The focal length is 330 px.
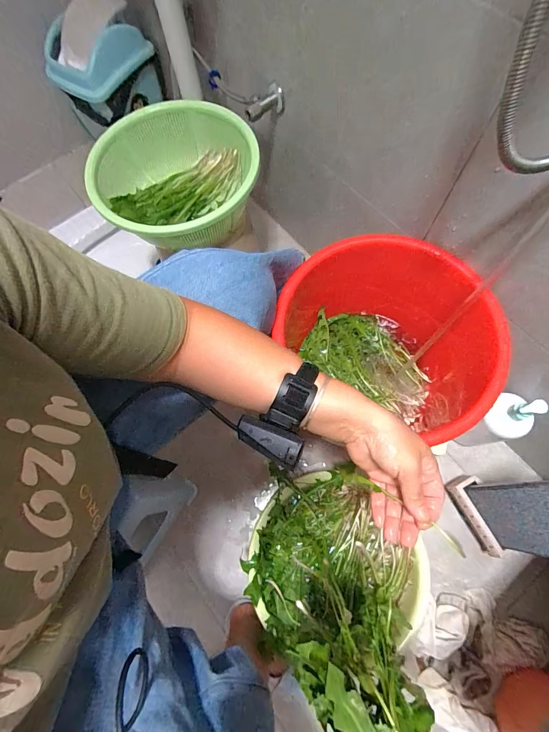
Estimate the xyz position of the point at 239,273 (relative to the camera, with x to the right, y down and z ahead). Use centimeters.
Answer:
(-4.1, -11.1, 39.7)

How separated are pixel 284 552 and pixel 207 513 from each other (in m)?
0.201

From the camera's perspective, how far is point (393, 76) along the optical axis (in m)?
0.476

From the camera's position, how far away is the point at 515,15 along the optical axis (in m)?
0.307

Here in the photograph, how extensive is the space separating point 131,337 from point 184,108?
66.8 cm

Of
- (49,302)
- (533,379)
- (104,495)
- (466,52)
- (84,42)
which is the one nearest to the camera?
(49,302)

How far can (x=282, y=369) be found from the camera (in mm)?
334

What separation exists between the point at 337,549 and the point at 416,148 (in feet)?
2.308

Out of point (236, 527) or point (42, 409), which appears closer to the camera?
point (42, 409)

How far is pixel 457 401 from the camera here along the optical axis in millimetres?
661

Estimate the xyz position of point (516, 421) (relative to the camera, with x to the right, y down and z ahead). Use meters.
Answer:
(0.443, 0.102, 0.610)

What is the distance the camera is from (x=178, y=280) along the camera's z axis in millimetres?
394

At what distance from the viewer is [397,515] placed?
346 millimetres

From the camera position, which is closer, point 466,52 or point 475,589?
point 466,52

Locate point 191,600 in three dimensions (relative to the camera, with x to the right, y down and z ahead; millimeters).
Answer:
(-176, 495, 703)

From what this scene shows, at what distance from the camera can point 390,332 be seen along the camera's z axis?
733 mm

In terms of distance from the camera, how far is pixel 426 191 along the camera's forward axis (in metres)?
0.520

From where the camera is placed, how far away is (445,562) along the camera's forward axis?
27.61 inches

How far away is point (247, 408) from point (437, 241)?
0.443 metres

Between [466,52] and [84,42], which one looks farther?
[84,42]

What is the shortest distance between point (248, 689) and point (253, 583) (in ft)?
0.662

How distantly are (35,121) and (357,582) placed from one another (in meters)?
1.514

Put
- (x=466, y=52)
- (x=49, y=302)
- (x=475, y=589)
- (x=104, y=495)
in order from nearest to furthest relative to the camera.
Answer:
(x=49, y=302), (x=104, y=495), (x=466, y=52), (x=475, y=589)
